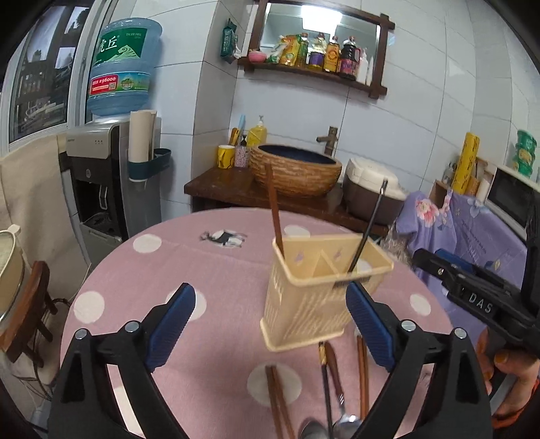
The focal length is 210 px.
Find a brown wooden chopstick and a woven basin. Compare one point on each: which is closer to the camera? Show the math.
Brown wooden chopstick: at (269, 368), depth ~ 23.1 cm
Woven basin: at (302, 173), depth ~ 68.2 cm
Compare the depths: 23.1 < 68.2
Answer: brown wooden chopstick
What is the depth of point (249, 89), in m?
0.922
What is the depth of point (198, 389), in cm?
18.7
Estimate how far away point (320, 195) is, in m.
0.788
